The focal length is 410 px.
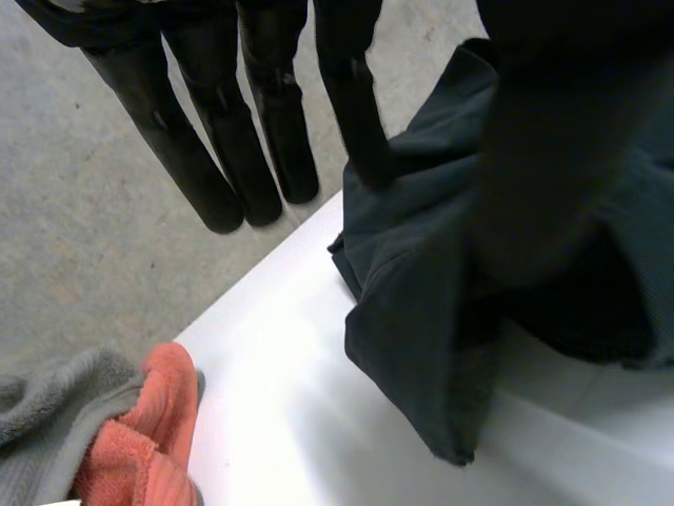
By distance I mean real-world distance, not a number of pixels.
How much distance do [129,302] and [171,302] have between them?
5.8cm

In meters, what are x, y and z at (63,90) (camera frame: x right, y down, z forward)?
(-0.354, -0.215, 0.528)

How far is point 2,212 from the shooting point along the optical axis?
1.706 feet

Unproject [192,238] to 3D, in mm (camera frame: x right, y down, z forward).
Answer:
(-217, -26, 613)

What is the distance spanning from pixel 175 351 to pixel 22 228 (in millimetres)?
338

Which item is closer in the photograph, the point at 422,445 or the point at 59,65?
the point at 422,445

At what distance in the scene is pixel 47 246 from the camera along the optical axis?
54.9cm

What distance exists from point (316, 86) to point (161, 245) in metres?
0.35

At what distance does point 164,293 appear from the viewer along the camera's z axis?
0.62 m

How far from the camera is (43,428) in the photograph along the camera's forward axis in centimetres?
28.9

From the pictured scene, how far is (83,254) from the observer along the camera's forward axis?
56.7cm

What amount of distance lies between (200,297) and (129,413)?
362 mm

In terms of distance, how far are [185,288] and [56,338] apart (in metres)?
0.18

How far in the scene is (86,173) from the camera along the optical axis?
0.55 metres

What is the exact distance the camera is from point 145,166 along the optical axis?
1.895ft

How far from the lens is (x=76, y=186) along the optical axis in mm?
551

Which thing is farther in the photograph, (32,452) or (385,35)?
(385,35)

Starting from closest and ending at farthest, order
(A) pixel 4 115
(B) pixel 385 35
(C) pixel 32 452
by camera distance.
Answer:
(C) pixel 32 452
(A) pixel 4 115
(B) pixel 385 35

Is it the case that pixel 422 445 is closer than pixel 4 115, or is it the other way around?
pixel 422 445

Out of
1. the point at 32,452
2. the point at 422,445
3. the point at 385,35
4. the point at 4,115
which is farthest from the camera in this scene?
the point at 385,35

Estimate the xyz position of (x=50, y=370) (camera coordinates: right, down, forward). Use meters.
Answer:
(-0.227, 0.090, 0.323)

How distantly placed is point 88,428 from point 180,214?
1.274 feet

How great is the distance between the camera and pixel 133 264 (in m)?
0.59
